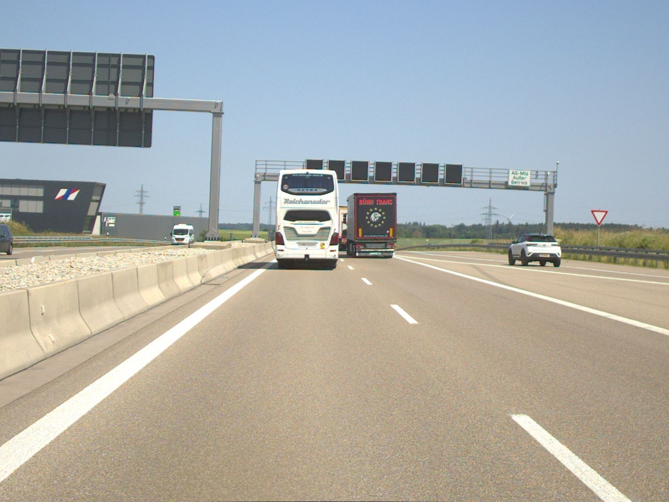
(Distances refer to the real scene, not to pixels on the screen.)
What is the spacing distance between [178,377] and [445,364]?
3.58 metres

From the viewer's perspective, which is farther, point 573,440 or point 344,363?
point 344,363

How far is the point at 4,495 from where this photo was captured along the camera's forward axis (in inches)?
325

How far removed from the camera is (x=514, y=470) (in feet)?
31.1

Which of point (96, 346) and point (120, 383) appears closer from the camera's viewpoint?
point (120, 383)

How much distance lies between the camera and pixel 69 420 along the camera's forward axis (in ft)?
38.0

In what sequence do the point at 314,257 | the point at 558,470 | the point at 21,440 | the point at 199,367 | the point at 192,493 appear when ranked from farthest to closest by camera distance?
the point at 314,257
the point at 199,367
the point at 21,440
the point at 558,470
the point at 192,493

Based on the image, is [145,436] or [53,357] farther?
[53,357]

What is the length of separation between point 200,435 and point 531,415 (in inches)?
121

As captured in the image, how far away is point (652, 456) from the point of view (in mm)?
10143

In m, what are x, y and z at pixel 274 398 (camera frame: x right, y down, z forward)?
(-0.56, 1.37, 13.34)

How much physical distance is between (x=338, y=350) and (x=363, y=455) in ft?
29.3

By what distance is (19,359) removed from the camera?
14.8 m

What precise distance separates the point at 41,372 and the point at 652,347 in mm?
8768

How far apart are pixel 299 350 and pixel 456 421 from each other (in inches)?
279

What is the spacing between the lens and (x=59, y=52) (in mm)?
65363

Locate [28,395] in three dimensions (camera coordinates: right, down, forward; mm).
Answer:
(-2867, 1345, 13382)

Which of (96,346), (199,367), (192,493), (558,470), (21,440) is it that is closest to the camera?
(192,493)

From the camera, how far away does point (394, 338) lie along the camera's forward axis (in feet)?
68.2

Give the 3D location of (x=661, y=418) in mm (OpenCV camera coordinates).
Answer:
(2793, 1423, 12269)

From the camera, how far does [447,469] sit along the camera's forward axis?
9.43 m

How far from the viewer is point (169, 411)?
1221 cm

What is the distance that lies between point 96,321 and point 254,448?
34.0 ft
